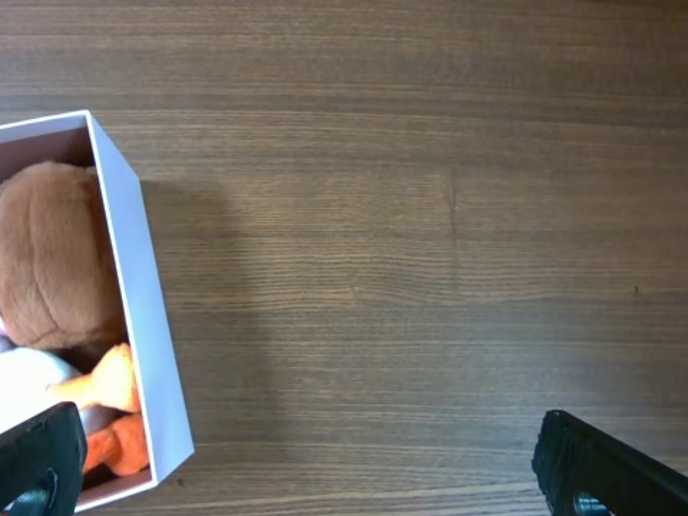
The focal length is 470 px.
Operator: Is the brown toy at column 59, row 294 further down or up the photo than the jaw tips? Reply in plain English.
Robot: In the photo, the brown toy at column 59, row 294 appears further up.
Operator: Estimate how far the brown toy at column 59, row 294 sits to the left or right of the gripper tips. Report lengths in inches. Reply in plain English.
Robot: Seen from the wrist camera, the brown toy at column 59, row 294 is offset from the fingertips by 5.2 inches to the left.
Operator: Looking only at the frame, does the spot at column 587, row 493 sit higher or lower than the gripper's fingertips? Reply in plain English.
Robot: The spot at column 587, row 493 is lower in the frame.
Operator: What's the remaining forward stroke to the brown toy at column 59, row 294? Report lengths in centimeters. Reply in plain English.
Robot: Looking down the gripper's axis, the fingertips are behind the brown toy at column 59, row 294 by 13.2 centimeters.
